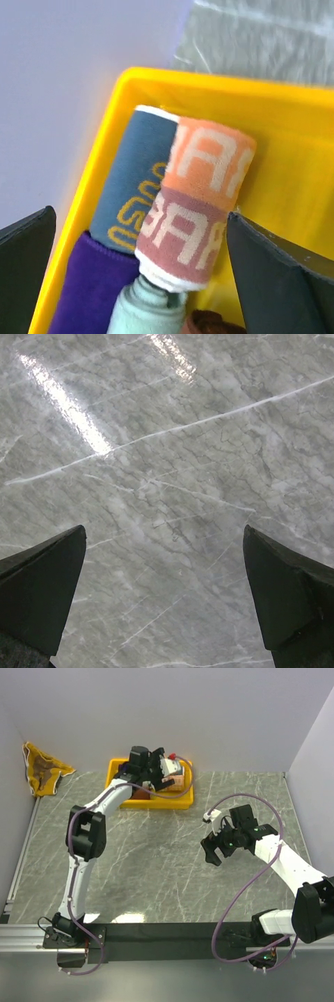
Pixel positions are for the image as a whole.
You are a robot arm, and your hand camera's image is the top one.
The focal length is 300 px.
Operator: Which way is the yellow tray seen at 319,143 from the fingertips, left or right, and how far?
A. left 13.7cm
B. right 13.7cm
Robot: B. right 13.7cm
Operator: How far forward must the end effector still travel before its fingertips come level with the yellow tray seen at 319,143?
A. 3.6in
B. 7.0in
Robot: A. 3.6in
